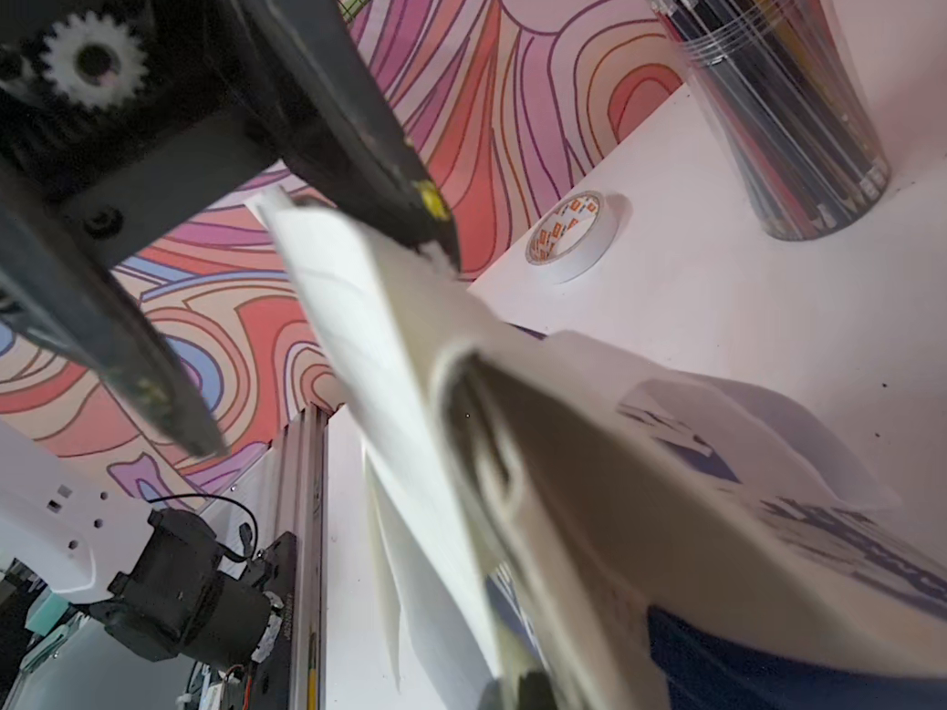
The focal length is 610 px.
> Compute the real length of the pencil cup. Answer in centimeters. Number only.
14.6
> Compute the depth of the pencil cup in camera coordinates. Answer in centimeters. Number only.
34.8
